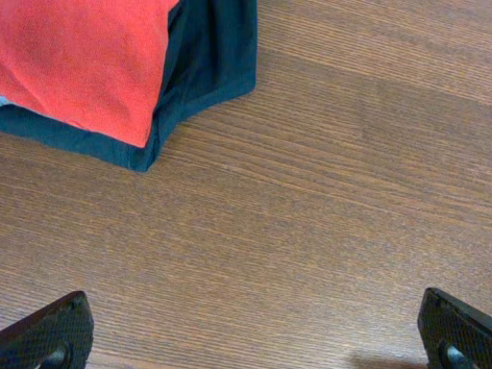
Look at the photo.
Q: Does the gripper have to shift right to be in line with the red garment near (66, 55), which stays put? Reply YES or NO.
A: NO.
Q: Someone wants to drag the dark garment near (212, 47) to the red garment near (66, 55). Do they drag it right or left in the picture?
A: Left.
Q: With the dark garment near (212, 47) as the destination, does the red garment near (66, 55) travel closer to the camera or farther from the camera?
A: Farther.
